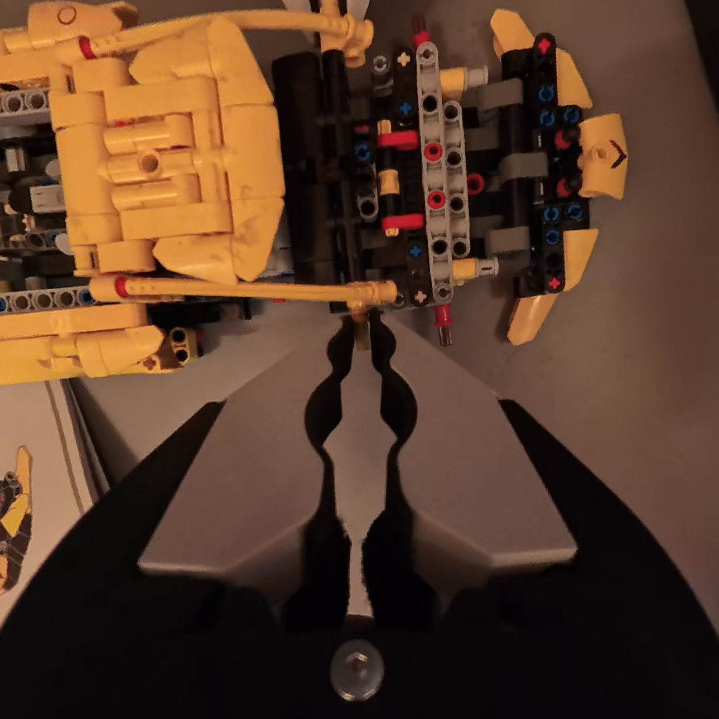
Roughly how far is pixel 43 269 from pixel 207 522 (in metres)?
0.151

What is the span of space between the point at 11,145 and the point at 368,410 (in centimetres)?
16.5

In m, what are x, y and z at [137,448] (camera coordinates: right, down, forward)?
(-0.099, 0.040, 0.204)

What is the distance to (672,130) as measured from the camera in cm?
16.9

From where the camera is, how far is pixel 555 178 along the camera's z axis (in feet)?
0.508

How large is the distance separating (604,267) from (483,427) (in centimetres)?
12.5

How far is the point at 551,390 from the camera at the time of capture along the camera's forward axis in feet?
0.603

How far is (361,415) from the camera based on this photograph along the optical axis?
19.2 cm

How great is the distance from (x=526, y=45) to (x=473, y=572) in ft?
0.603

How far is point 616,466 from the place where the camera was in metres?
0.184

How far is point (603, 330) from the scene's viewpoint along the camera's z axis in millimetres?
179

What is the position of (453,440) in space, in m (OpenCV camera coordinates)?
(0.018, 0.016, 0.085)

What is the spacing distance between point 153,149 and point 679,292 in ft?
0.631

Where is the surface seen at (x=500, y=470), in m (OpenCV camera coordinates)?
(0.025, 0.020, 0.079)

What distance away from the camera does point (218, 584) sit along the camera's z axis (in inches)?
2.48

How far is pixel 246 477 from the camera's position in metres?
0.078

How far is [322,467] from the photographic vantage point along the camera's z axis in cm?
8.0
